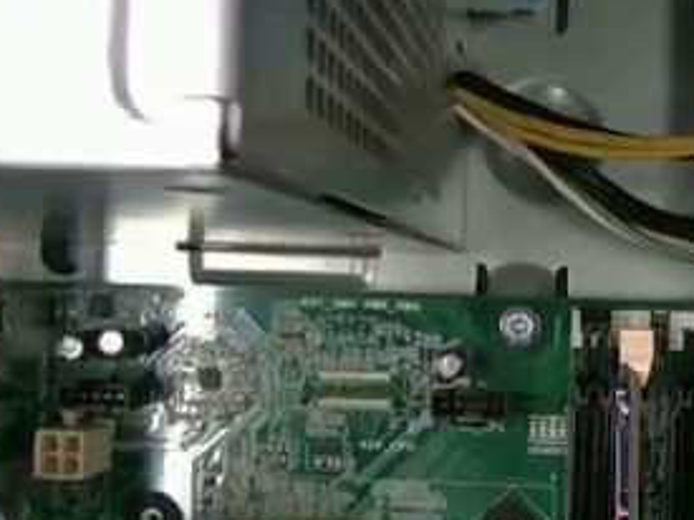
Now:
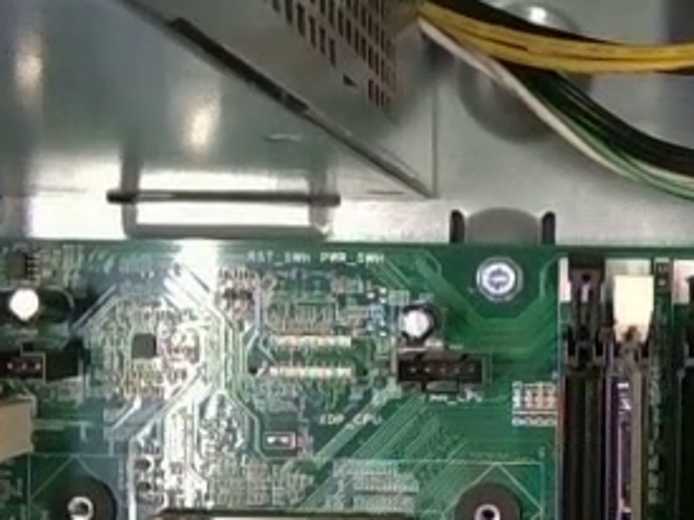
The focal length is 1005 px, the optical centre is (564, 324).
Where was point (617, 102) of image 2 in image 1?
[625, 175]
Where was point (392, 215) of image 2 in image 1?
[426, 267]
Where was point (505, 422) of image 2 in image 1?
[523, 450]
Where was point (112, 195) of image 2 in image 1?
[180, 245]
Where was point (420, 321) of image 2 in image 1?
[452, 364]
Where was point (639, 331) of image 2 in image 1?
[640, 377]
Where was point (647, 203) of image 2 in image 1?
[648, 260]
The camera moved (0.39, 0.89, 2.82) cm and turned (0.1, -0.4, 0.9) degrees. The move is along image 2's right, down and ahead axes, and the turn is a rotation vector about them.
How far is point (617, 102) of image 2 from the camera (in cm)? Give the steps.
Match in image 1: (625, 175)
Lens distortion: small
Corrected for the turn = (625, 175) rotated by (-0.1, 0.4, -0.9) degrees = (630, 176)
Disparity in y = 176 - 102 = 74 px
Pixels from centre = 176 - 324 = -148 px
Depth = (focal length * move down - pixels from centre * move ahead) / disparity = (1005 * 0.89 - (-148) * 2.82) / 74 = (894.45 - (-417.36)) / 74 = 1311.81 / 74 = 17.7 cm
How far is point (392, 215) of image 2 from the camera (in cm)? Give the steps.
Match in image 1: (426, 267)
Lens distortion: small
Corrected for the turn = (426, 267) rotated by (-0.1, 0.4, -0.9) degrees = (432, 271)
Disparity in y = 271 - 215 = 56 px
Pixels from centre = 271 - 324 = -53 px
Depth = (focal length * move down - pixels from centre * move ahead) / disparity = (1005 * 0.89 - (-53) * 2.82) / 56 = (894.45 - (-149.46)) / 56 = 1043.91 / 56 = 18.6 cm
